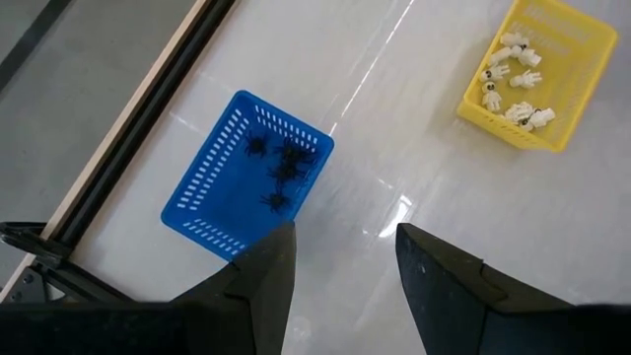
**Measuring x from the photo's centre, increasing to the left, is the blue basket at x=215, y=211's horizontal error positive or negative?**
positive

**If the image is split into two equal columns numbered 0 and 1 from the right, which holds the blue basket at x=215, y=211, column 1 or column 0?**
column 1

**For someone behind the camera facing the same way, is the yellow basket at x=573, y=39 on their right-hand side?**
yes

